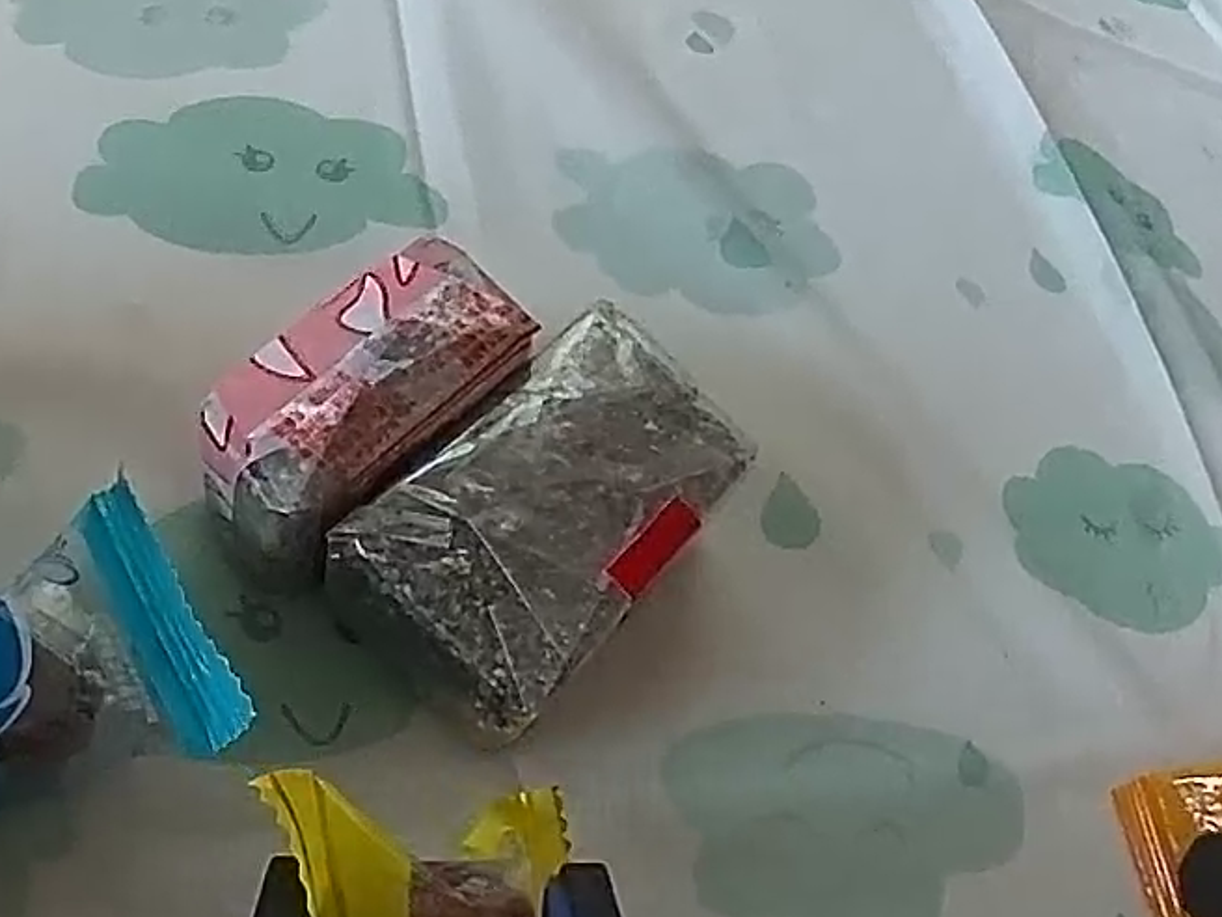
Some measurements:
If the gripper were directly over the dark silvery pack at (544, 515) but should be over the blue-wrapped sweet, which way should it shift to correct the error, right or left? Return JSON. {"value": "left"}
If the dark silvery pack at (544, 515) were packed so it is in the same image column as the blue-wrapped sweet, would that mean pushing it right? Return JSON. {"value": "no"}
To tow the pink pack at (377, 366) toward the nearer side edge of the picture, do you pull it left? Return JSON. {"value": "yes"}
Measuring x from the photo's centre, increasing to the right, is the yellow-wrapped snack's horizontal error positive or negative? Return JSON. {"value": "negative"}
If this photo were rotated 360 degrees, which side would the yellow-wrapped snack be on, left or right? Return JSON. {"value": "left"}
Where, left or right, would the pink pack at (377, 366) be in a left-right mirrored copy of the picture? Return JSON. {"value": "right"}
